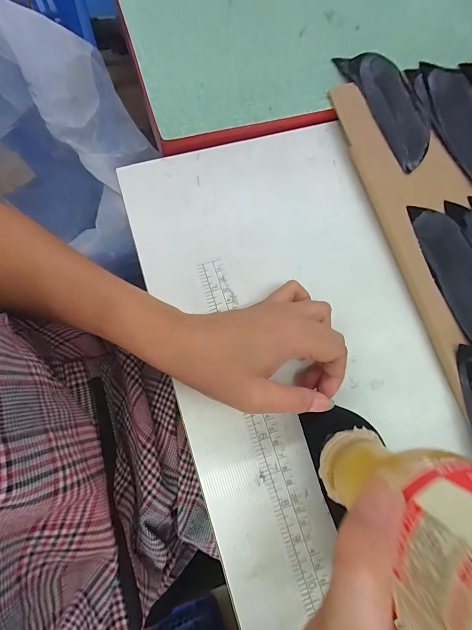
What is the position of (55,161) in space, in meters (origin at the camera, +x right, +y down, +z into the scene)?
(-0.432, -0.368, 0.766)

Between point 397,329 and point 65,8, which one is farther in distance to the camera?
point 65,8

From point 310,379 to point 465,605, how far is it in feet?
0.554

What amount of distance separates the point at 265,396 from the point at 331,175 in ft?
0.737

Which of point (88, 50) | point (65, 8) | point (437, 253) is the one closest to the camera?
point (437, 253)

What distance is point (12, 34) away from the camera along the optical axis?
1.311 feet

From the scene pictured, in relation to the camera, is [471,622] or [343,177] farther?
[343,177]

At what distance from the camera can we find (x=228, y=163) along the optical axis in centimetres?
30.1

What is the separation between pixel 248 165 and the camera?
0.984 ft

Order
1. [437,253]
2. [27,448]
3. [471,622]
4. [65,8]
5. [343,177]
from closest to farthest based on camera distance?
[471,622] → [27,448] → [437,253] → [343,177] → [65,8]

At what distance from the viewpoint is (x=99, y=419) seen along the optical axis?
29.7 cm

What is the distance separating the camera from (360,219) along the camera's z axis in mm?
301

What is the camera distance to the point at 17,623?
191mm

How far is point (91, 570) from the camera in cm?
24.0

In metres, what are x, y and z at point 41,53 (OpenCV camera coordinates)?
(-0.245, -0.330, 0.404)

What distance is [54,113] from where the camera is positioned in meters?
0.426

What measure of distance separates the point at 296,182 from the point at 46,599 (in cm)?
37.3

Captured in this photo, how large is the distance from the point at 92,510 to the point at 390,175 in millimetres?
370

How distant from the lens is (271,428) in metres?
0.251

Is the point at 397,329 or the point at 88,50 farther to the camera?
the point at 88,50

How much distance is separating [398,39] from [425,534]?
852 mm

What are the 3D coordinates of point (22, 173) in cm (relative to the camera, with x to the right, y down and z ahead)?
(-51.4, -34.1, 76.9)

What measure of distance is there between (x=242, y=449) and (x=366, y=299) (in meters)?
0.162
